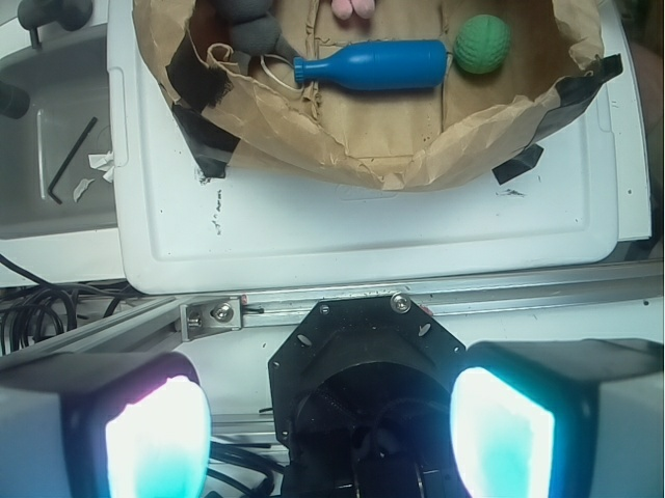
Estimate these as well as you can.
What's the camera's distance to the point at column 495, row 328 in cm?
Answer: 25.7
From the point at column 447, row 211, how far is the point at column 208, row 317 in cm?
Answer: 20.0
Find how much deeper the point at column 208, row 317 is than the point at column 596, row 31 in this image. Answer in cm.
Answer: 12.4
